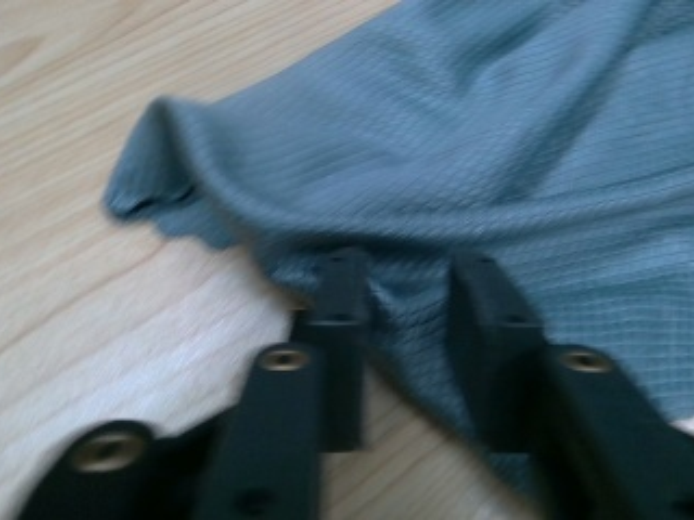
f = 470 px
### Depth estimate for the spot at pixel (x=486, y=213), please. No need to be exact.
11cm

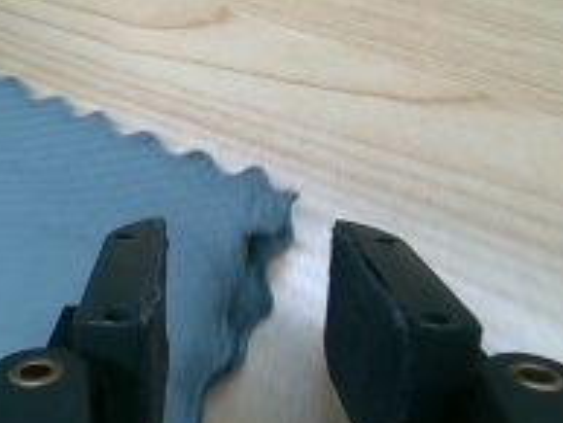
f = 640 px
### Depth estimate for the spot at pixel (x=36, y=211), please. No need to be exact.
14cm

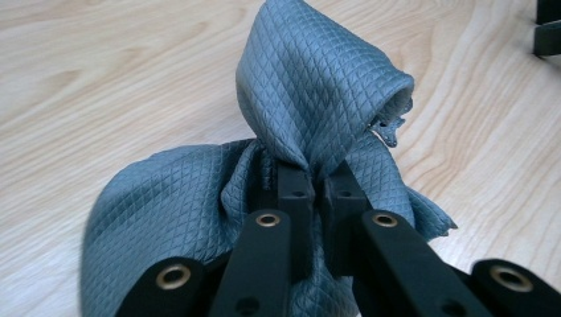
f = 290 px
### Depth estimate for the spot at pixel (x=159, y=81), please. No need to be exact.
16cm

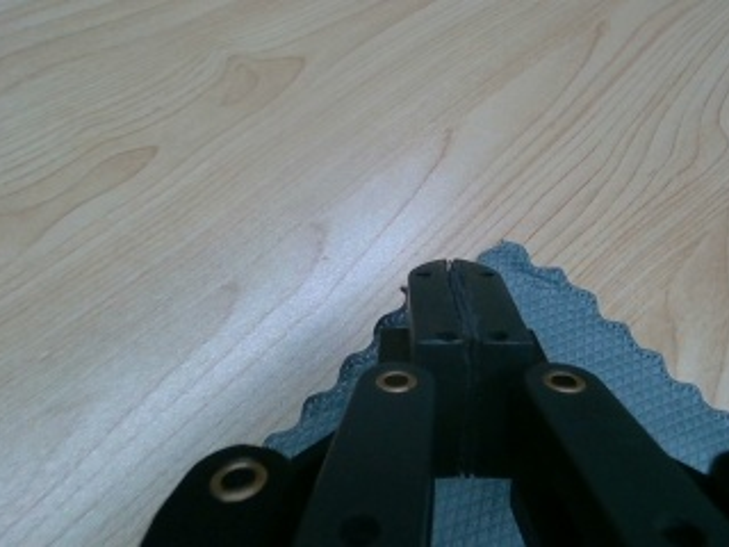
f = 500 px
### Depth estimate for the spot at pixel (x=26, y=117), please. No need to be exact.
17cm

